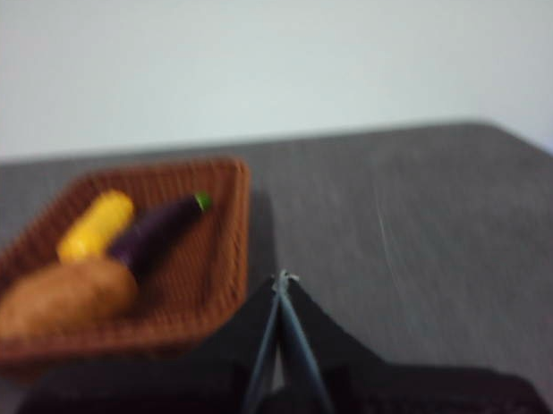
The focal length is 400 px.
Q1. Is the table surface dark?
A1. Yes, it's dark grey.

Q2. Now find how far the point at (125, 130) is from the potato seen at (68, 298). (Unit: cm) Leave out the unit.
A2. 52.2

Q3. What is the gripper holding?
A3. Nothing, it looks empty.

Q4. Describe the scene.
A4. A shallow reddish-brown tray sits on a dark grey table, holding a yellow item, a dark purple item with a green tip, and a rounded brown item. Dark gripper fingers are visible at the bottom of the photo. Behind the table is a plain pale wall.

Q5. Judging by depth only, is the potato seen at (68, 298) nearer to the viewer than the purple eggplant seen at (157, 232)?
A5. Yep.

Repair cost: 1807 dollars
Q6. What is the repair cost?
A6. The repair cost is 1807 dollars.

